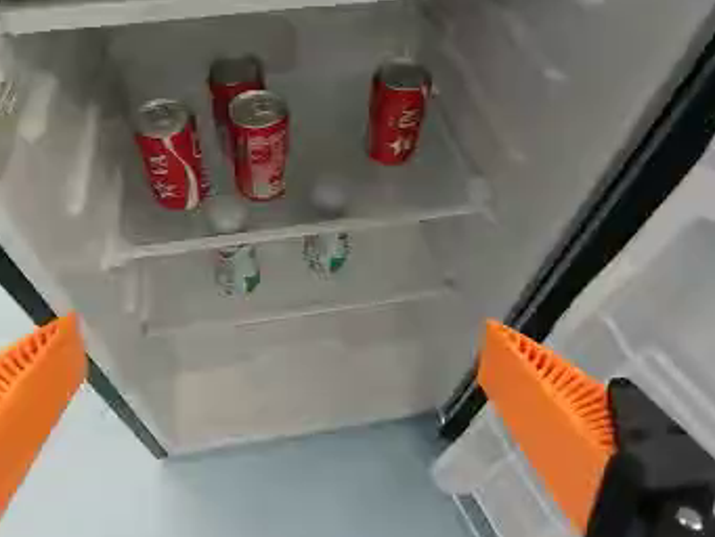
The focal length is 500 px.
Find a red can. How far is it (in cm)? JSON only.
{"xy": [164, 126], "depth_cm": 44.7}
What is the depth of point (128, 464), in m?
0.72
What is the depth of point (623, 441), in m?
0.12
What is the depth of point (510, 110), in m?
0.45
